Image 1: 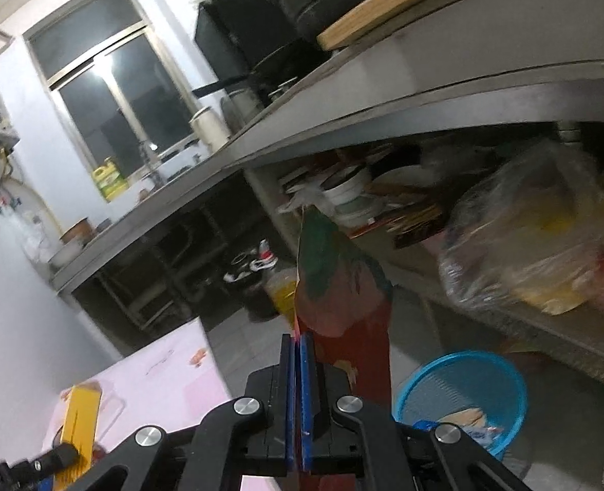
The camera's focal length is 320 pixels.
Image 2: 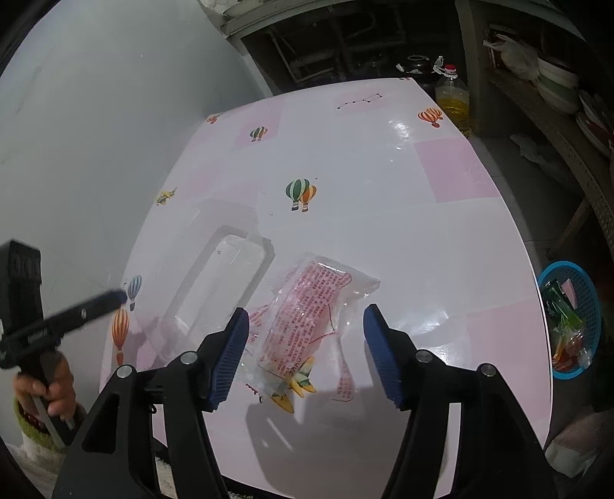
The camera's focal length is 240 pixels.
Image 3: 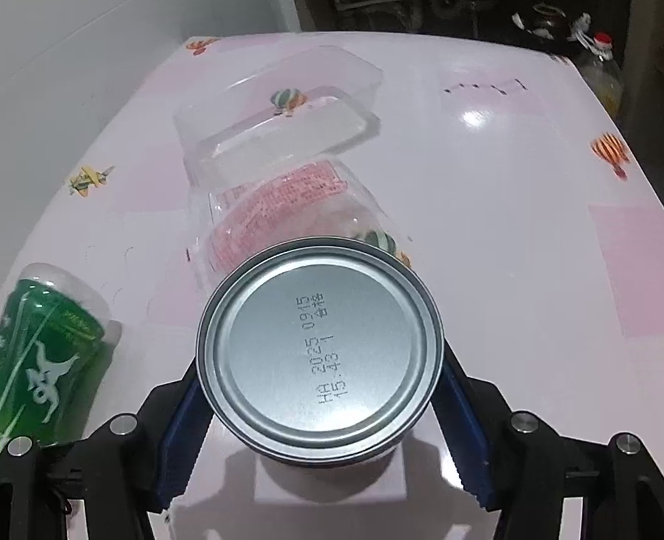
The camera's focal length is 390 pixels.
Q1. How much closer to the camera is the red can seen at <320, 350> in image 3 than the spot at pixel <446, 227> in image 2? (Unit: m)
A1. 0.080

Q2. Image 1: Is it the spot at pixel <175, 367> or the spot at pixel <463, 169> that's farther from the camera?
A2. spot at pixel <463, 169>

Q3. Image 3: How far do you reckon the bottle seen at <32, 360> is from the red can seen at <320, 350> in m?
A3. 0.183

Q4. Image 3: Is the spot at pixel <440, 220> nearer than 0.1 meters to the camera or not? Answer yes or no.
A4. no

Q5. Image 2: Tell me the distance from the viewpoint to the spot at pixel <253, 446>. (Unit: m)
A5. 0.141

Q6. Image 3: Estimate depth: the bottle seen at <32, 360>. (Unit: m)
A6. 0.165

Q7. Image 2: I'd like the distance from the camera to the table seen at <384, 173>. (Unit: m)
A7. 0.231

